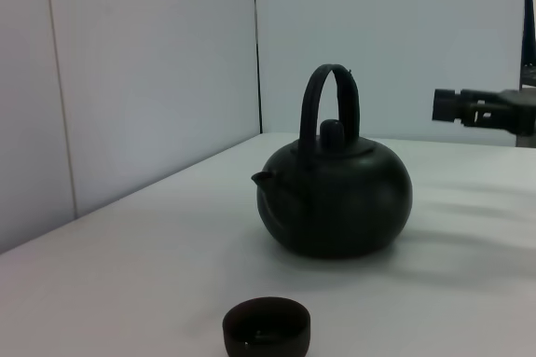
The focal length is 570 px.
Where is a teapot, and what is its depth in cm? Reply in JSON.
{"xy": [334, 189], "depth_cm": 44.6}
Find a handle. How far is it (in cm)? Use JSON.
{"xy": [349, 109], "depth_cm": 51.3}
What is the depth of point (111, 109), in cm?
65.2
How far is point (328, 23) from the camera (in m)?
0.911
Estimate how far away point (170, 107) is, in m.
0.753
